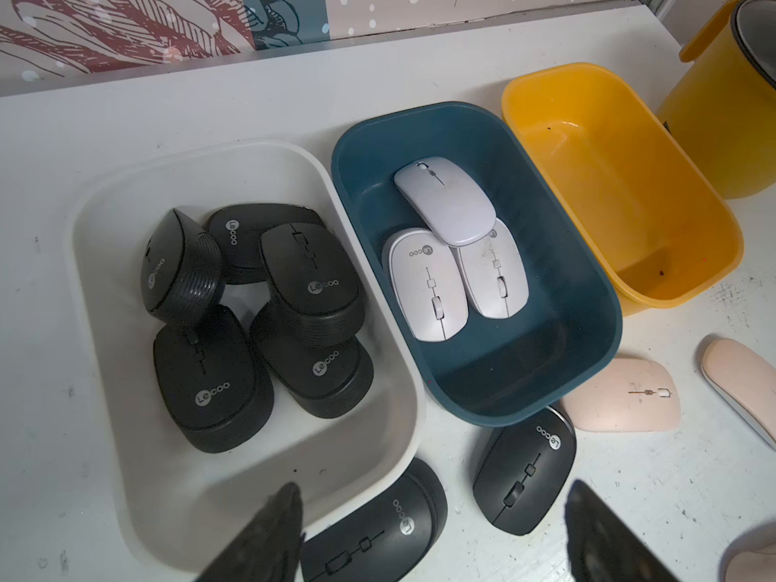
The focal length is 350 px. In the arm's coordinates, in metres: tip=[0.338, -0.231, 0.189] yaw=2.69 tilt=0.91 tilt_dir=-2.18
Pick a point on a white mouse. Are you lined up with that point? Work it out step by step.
White mouse: at (419, 261)
Where the gripper would land if it went straight down: (393, 481)
Error right in the image: about 0.017 m
Error up in the image: about 0.151 m
Image right, in the arm's axes = (cos(yaw), sin(yaw)) = (cos(2.69), sin(2.69)) = (-0.900, 0.436)
Image up, in the arm's axes = (-sin(yaw), cos(yaw)) = (-0.436, -0.900)
Move = error right * image right + error up * image up = 0.017 * (-0.900, 0.436) + 0.151 * (-0.436, -0.900) = (-0.081, -0.128) m
Goal = tip + move = (0.338, -0.231) + (-0.081, -0.128) = (0.257, -0.359) m
Distance to move = sqrt((-0.081)^2 + (-0.128)^2) = 0.151 m
Lined up (within 0.02 m)? 0.151 >= 0.02, so no
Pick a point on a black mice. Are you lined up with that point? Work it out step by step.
Black mice: at (525, 466)
Where the gripper would land if it went straight down: (393, 481)
Error right in the image: about 0.098 m
Error up in the image: about 0.007 m
Image right, in the arm's axes = (cos(yaw), sin(yaw)) = (cos(2.69), sin(2.69)) = (-0.900, 0.436)
Image up, in the arm's axes = (-sin(yaw), cos(yaw)) = (-0.436, -0.900)
Move = error right * image right + error up * image up = 0.098 * (-0.900, 0.436) + 0.007 * (-0.436, -0.900) = (-0.091, 0.036) m
Goal = tip + move = (0.338, -0.231) + (-0.091, 0.036) = (0.247, -0.195) m
Distance to move = sqrt((-0.091)^2 + 0.036^2) = 0.098 m
Lined up (within 0.02 m)? 0.098 >= 0.02, so no
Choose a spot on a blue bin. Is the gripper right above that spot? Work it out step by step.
Blue bin: at (515, 362)
Where the gripper would land if it went straight down: (393, 481)
Error right in the image: about 0.108 m
Error up in the image: about 0.085 m
Image right, in the arm's axes = (cos(yaw), sin(yaw)) = (cos(2.69), sin(2.69)) = (-0.900, 0.436)
Image up, in the arm's axes = (-sin(yaw), cos(yaw)) = (-0.436, -0.900)
Move = error right * image right + error up * image up = 0.108 * (-0.900, 0.436) + 0.085 * (-0.436, -0.900) = (-0.134, -0.029) m
Goal = tip + move = (0.338, -0.231) + (-0.134, -0.029) = (0.204, -0.260) m
Distance to move = sqrt((-0.134)^2 + (-0.029)^2) = 0.137 m
Lined up (within 0.02 m)? 0.137 >= 0.02, so no
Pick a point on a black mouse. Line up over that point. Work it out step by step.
Black mouse: at (214, 379)
Where the gripper would land if it went straight down: (393, 481)
Error right in the image: about -0.115 m
Error up in the image: about 0.055 m
Image right, in the arm's axes = (cos(yaw), sin(yaw)) = (cos(2.69), sin(2.69)) = (-0.900, 0.436)
Image up, in the arm's axes = (-sin(yaw), cos(yaw)) = (-0.436, -0.900)
Move = error right * image right + error up * image up = -0.115 * (-0.900, 0.436) + 0.055 * (-0.436, -0.900) = (0.080, -0.100) m
Goal = tip + move = (0.338, -0.231) + (0.080, -0.100) = (0.418, -0.331) m
Distance to move = sqrt(0.080^2 + (-0.100)^2) = 0.128 m
Lined up already (within 0.02 m)? 0.128 >= 0.02, so no
